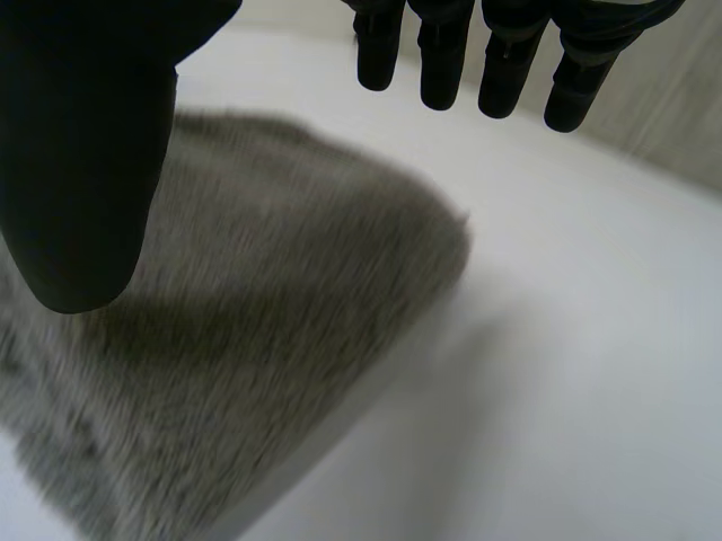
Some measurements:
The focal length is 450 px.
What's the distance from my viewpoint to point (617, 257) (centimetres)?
Approximately 35.7 cm.
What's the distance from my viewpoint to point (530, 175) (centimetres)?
Approximately 47.5 cm.
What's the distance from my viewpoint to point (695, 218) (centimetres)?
Approximately 49.8 cm.
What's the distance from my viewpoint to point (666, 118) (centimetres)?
Approximately 55.8 cm.
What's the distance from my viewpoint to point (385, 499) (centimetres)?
Approximately 16.4 cm.
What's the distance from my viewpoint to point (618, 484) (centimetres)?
Approximately 18.3 cm.
